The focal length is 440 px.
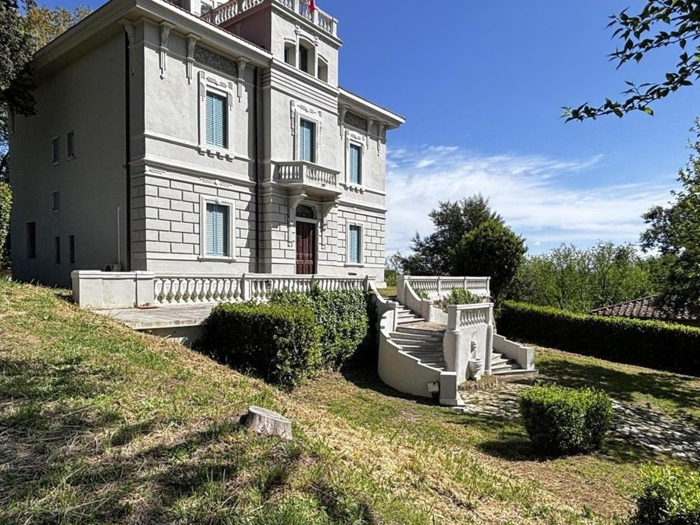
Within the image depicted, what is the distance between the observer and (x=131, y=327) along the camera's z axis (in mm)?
8227

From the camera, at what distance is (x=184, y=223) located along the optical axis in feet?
47.3

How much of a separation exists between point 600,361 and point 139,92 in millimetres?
20938

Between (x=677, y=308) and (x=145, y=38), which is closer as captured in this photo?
(x=145, y=38)

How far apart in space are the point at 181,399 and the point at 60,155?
16.0 metres

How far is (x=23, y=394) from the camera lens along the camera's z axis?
3.90 meters

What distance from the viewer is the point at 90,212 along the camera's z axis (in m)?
15.0

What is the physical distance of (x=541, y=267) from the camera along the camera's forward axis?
29413mm

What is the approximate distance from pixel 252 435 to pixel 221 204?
510 inches

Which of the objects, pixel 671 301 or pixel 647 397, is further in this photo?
pixel 671 301

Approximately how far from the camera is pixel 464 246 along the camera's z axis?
2482 cm

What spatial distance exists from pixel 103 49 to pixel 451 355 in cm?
1496

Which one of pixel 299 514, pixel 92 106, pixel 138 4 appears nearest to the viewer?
pixel 299 514

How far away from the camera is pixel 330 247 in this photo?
64.7 feet

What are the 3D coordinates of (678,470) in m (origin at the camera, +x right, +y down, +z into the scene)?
(2.91, 1.85, 4.04)

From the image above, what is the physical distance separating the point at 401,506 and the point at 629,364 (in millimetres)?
20309

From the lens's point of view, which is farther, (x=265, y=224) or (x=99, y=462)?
(x=265, y=224)

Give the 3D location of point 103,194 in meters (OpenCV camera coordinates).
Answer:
(-8.29, -2.29, 14.58)

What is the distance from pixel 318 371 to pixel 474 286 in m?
12.2

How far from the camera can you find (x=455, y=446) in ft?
27.1

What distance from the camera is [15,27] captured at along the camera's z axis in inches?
615

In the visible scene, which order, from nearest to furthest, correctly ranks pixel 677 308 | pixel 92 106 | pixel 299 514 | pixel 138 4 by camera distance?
pixel 299 514 < pixel 138 4 < pixel 92 106 < pixel 677 308

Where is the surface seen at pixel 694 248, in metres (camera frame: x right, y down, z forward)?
(11.48, -0.49, 15.20)
